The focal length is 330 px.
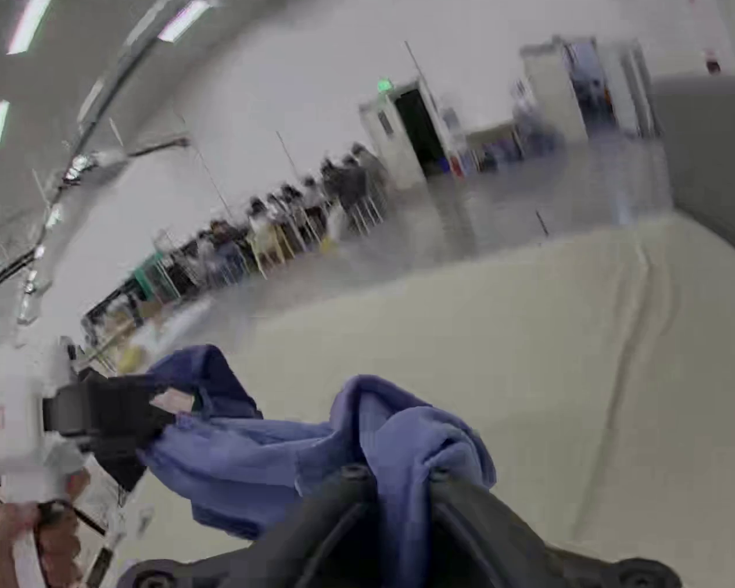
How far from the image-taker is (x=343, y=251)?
15.327ft

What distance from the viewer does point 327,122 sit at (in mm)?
6954

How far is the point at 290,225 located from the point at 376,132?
2.920m

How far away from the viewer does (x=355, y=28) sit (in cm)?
569.2

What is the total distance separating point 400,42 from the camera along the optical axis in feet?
18.574

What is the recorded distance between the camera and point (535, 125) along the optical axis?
5344mm

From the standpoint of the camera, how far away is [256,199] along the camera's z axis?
5.533m

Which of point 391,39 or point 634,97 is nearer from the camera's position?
point 634,97

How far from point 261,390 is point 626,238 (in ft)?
4.478

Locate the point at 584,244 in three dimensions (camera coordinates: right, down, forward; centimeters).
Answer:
(74.8, -18.7, 98.2)

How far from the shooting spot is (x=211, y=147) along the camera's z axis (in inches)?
310.45

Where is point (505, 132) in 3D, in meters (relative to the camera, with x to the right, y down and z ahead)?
(2.622, -3.206, 5.626)

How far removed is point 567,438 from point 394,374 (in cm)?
47.0

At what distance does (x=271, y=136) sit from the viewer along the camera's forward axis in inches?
291.62

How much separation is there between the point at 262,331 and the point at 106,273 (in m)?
11.117

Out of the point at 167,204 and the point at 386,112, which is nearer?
the point at 386,112
